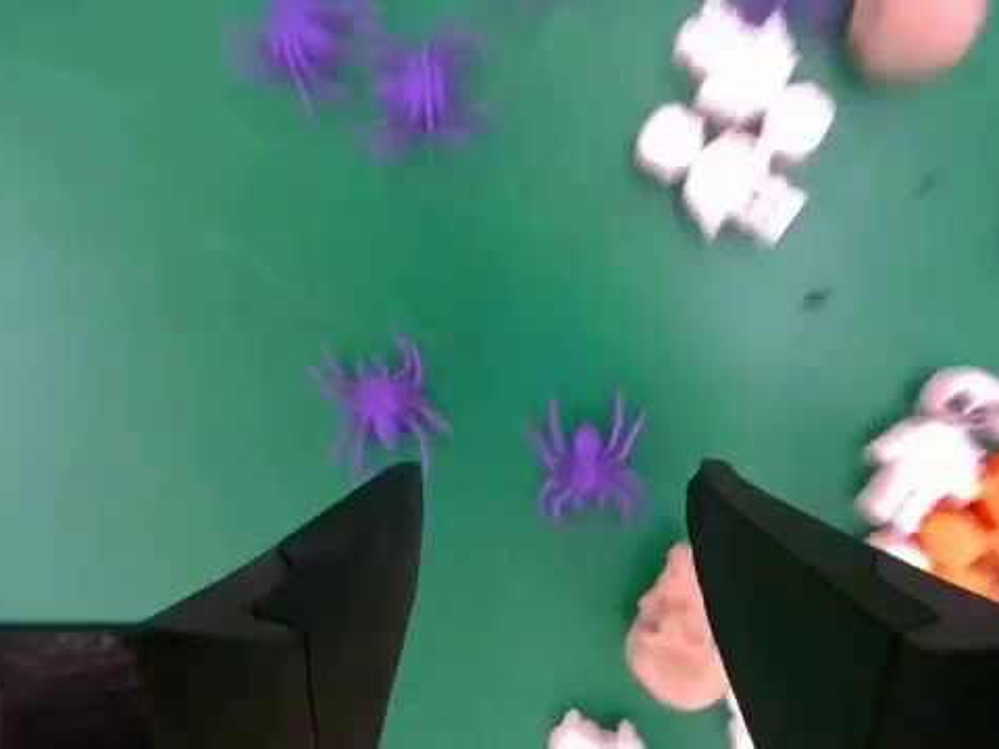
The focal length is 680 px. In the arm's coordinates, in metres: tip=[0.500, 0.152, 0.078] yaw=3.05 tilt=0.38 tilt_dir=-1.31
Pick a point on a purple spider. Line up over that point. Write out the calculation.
Purple spider: pixel (592, 477)
Spot straight below the gripper: (563, 457)
Offset right in the picture ≈ 0.006 m
Offset up in the picture ≈ -0.004 m
Picture right, in the arm's axes = (cos(yaw), sin(yaw)) = (cos(3.05), sin(3.05)) = (-0.996, 0.091)
Picture up, in the arm's axes = (-sin(yaw), cos(yaw)) = (-0.091, -0.996)
Move = offset right × picture right + offset up × picture up = 0.006 × (-0.996, 0.091) + (-0.004) × (-0.091, -0.996) = (-0.006, 0.005) m
Target = tip + move = (0.500, 0.152) + (-0.006, 0.005) = (0.494, 0.157) m
Length of the move = √((-0.006)² + 0.005²) = 0.008 m
Lined up already (within 0.02 m)? 0.008 < 0.02, so yes
